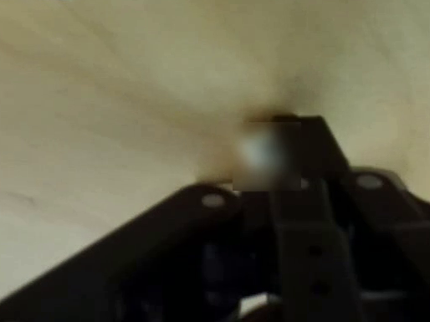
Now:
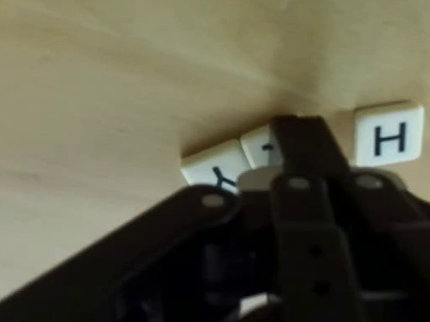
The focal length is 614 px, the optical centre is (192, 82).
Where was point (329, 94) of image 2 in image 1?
hidden
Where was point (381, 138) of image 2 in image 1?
hidden
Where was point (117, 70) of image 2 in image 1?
[129, 110]
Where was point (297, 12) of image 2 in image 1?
[304, 80]
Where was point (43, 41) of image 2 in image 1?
[65, 74]
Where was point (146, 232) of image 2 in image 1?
on the gripper
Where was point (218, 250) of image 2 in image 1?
on the gripper
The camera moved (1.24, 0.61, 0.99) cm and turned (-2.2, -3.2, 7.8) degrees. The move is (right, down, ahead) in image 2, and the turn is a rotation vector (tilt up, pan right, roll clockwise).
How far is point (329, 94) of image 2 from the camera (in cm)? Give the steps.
Match in image 1: hidden, so can't triangulate
Estimated depth ~ 16.9 cm
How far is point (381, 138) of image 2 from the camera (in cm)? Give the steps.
Match in image 1: hidden, so can't triangulate
Estimated depth ~ 17.4 cm
